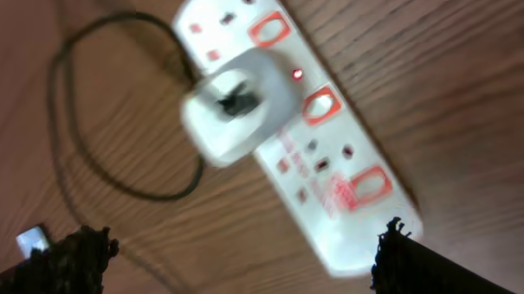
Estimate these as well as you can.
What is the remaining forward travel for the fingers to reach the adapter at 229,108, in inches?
Measured along the approach axis, the fingertips are short of the adapter at 229,108 by 2.9 in.

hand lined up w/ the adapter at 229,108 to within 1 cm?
no

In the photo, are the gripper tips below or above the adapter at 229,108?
In the photo, the gripper tips are below the adapter at 229,108.

